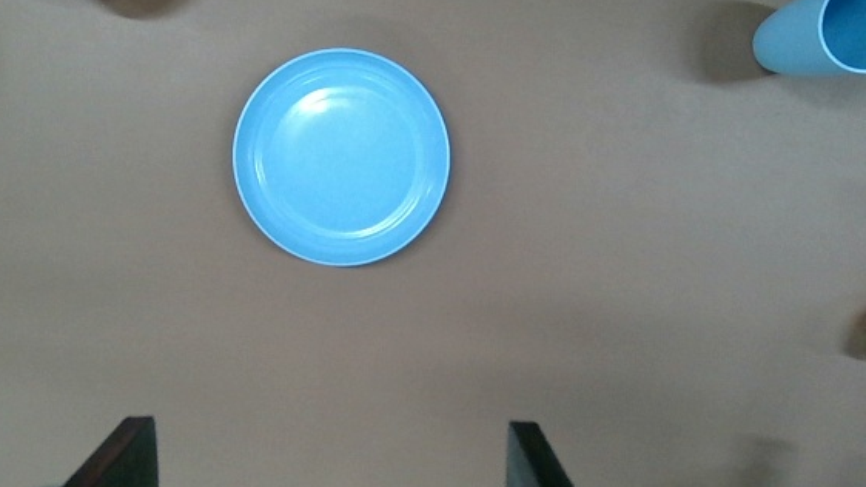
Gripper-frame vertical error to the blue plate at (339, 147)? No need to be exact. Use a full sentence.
According to the wrist camera, the blue plate at (339, 147) sits relative to the claw's center line at 3 inches up.
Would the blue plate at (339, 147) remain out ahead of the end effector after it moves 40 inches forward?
no
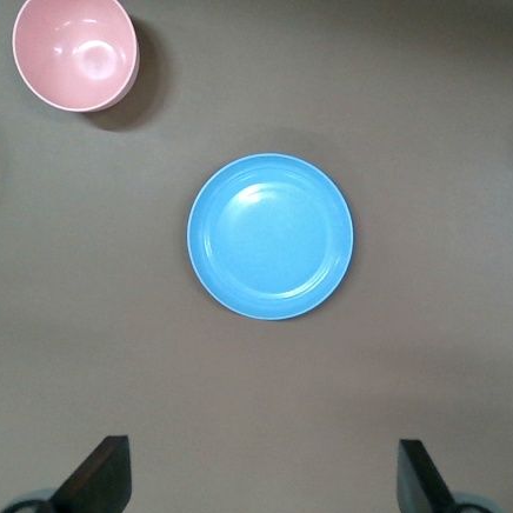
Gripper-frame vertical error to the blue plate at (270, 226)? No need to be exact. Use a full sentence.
According to the wrist camera, the blue plate at (270, 226) sits relative to the claw's center line at 3 inches up.
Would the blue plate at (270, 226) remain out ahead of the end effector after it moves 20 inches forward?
no
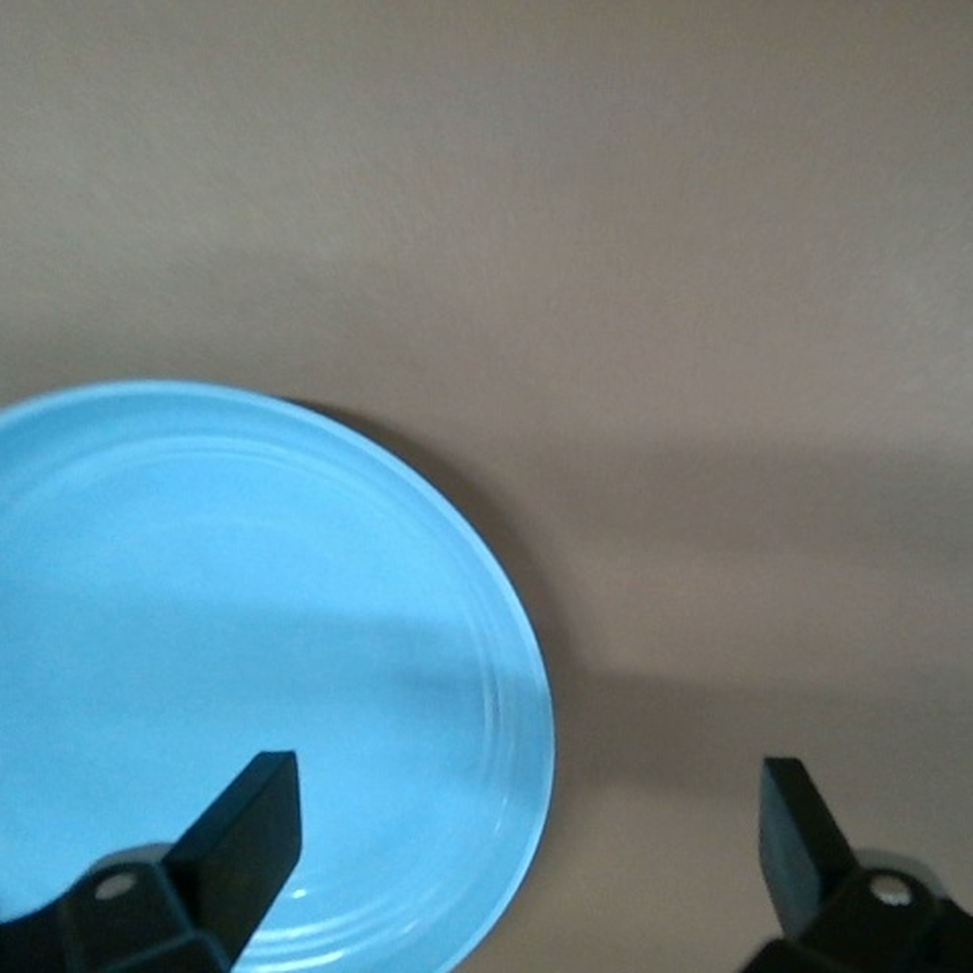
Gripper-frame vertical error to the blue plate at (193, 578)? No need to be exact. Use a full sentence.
According to the wrist camera, the blue plate at (193, 578) sits relative to the claw's center line at 1 inch up.
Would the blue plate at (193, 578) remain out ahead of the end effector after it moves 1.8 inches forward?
yes
